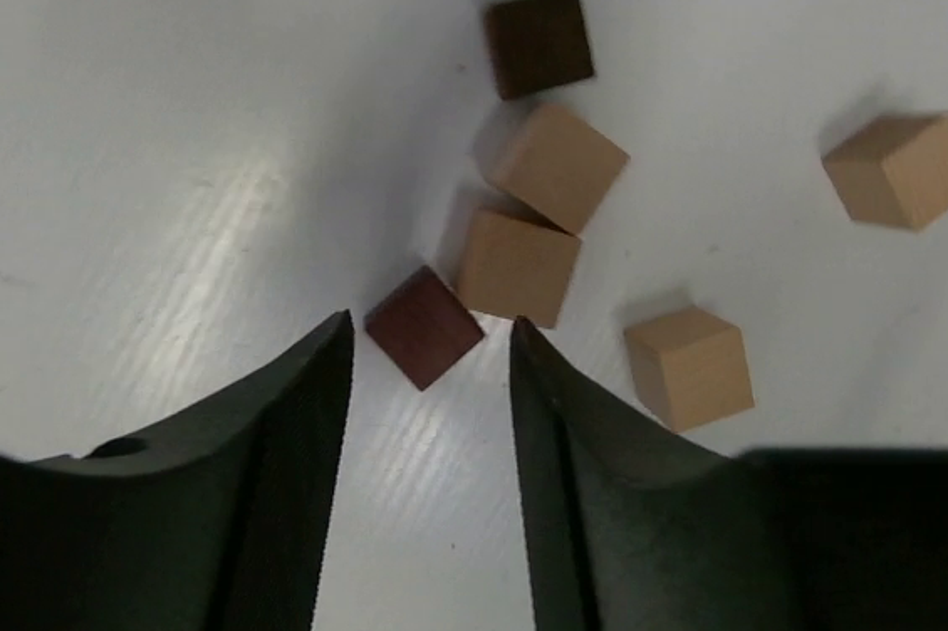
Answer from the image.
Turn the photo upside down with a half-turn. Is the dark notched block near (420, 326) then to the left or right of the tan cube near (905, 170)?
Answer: Right.
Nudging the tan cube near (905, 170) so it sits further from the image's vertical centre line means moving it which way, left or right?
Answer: Right.
